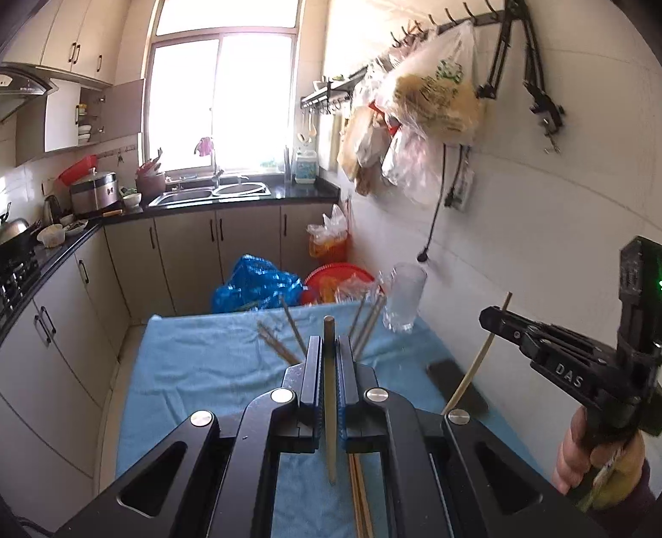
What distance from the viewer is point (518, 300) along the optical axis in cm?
49.7

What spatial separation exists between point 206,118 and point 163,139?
1.229ft

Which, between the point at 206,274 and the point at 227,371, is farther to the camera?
the point at 206,274

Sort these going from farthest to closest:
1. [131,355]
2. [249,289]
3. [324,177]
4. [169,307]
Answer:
[324,177] → [169,307] → [131,355] → [249,289]

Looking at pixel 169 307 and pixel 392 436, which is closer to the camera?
pixel 392 436

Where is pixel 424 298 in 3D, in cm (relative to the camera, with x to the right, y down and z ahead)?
(31.9, 10.0, 85.0)

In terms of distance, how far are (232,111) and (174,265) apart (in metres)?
1.185

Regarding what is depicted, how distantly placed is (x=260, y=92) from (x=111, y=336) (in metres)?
1.927

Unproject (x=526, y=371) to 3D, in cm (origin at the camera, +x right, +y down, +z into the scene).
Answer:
(46.8, 24.2, 46.2)

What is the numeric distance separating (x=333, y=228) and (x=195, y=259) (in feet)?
2.700

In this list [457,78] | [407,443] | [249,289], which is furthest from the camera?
[249,289]

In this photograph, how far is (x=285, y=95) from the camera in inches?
65.09

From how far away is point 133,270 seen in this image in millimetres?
1273

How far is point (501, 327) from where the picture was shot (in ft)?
0.540

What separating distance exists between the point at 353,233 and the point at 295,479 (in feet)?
3.926

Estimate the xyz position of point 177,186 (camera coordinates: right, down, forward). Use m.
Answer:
(-1.114, -0.603, 1.603)

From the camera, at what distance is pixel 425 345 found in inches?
22.83

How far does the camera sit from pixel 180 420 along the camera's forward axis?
13.43 inches

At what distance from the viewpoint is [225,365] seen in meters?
0.474

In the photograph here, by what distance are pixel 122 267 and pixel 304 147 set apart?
4.763ft

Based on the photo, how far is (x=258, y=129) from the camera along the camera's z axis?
171.7 centimetres

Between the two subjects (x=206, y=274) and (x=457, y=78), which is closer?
(x=457, y=78)

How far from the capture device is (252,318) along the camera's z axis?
2.023 ft
